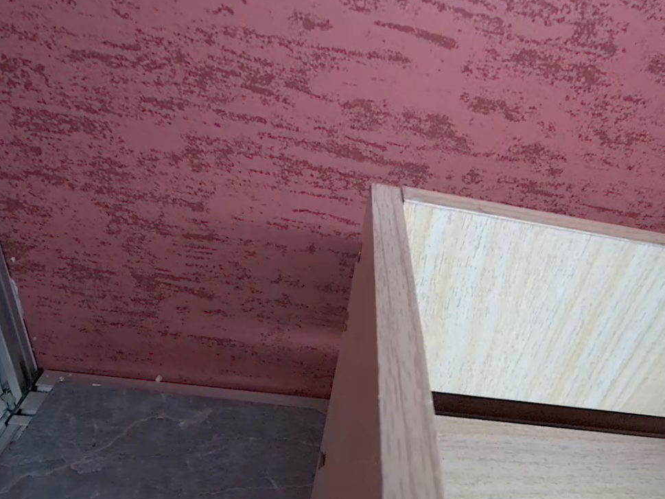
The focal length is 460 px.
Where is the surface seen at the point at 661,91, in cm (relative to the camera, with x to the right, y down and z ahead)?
(27.8, -12.5, 36.6)

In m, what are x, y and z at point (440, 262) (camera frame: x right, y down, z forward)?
(0.041, 0.005, 0.168)

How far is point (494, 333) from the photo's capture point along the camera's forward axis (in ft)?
0.597

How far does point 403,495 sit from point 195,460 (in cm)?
44.5

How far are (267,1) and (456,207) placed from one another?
26.9 centimetres

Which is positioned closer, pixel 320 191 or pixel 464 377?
pixel 464 377

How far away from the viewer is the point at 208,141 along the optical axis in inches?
16.44

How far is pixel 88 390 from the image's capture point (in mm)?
519

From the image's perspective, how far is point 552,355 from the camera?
0.186 m

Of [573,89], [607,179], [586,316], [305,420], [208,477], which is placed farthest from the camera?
[305,420]

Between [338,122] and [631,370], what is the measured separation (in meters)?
0.288

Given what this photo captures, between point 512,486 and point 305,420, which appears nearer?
point 512,486

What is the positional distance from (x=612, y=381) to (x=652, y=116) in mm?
290

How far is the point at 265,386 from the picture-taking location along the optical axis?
1.865 feet

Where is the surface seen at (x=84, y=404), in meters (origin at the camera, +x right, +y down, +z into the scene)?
(-0.251, 0.151, 0.504)

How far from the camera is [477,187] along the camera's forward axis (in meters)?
0.420

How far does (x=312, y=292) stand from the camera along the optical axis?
49.2 centimetres

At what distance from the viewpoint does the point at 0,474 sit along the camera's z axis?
437 millimetres

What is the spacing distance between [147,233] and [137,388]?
172mm

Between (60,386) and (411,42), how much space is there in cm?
47.5

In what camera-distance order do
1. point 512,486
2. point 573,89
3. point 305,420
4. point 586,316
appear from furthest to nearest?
point 305,420, point 573,89, point 512,486, point 586,316

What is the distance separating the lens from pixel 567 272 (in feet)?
0.547

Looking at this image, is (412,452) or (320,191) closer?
(412,452)
